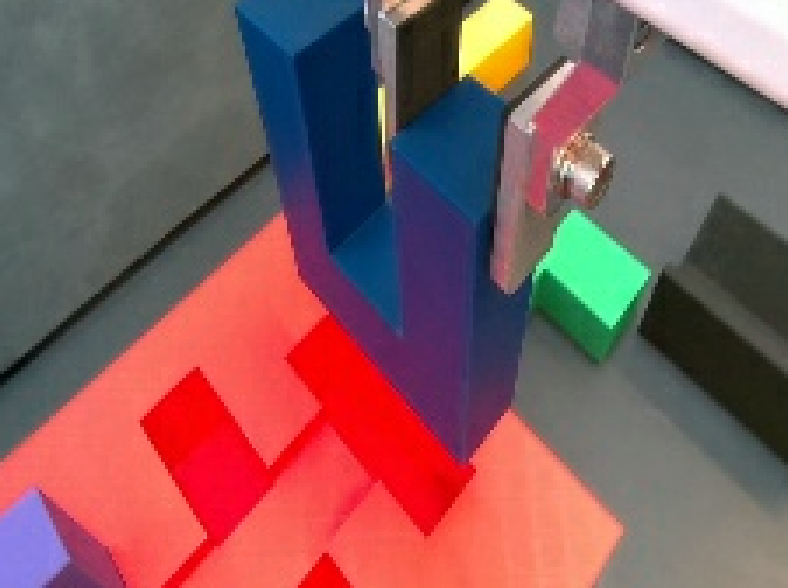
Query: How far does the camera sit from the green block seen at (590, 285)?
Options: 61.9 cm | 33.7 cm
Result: 33.7 cm
